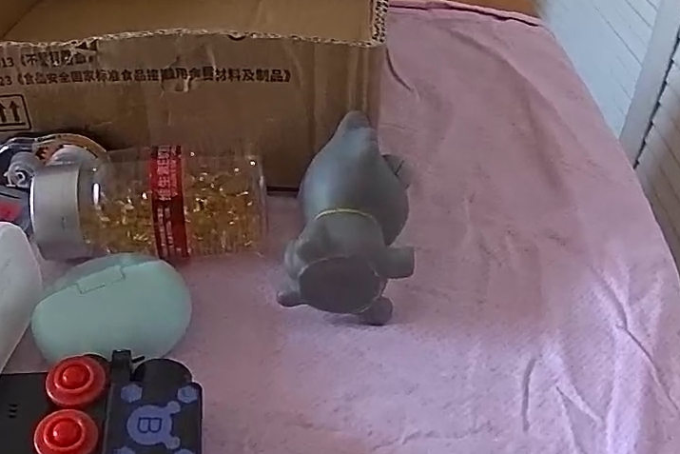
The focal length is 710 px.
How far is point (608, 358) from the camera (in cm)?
24.8
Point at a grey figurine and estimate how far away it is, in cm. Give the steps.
Location: (343, 259)
Endpoints: (338, 313), (376, 133)
Apparent size = √((376 − 338)² + (313 − 133)²) = 184 px
Real size ≈ 6.8 cm
Distance from the camera = focal length × real size ÷ apparent size = 710 × 6.8 ÷ 184 = 26.2 cm
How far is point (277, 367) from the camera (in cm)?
25.4
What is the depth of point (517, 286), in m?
0.279
